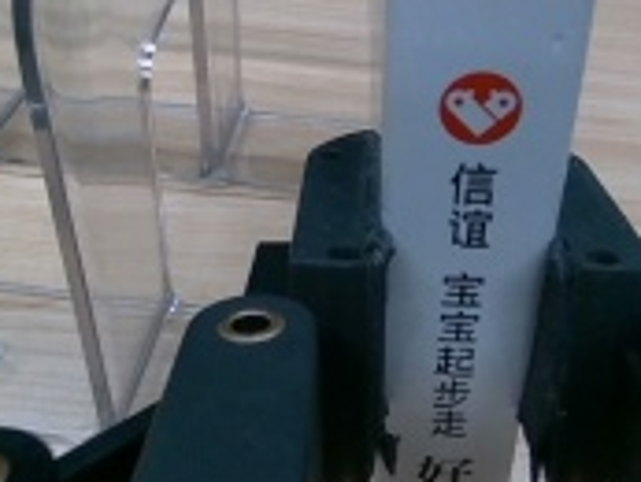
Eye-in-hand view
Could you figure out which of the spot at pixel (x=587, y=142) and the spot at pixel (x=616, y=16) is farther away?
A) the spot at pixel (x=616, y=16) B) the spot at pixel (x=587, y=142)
A) the spot at pixel (x=616, y=16)
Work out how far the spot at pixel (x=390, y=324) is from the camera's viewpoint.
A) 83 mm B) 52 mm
A) 83 mm
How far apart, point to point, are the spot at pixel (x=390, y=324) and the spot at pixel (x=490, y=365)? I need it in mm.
12 mm
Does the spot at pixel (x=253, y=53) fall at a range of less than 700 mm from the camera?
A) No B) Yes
B) Yes
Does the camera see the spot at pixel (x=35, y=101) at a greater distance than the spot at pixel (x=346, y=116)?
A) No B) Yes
A) No
